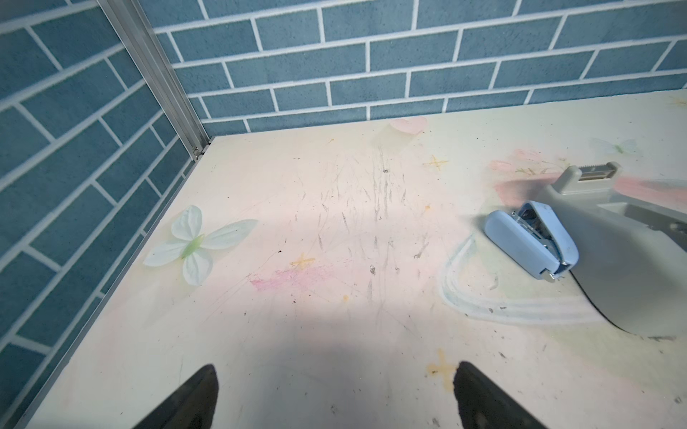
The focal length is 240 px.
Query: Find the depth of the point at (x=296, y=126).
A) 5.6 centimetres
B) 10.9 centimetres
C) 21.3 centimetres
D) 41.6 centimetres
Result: D
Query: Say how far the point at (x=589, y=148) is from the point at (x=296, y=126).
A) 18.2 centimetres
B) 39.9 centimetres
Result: B
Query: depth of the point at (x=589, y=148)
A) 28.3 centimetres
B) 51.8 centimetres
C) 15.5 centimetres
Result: A
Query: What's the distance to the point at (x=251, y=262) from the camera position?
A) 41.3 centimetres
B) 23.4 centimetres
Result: B
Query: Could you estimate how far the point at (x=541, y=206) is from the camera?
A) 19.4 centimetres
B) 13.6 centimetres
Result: A
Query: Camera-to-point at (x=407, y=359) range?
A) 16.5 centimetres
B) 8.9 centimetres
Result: A
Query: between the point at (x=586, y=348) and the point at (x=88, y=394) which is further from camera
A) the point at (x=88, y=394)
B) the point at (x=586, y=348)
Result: A
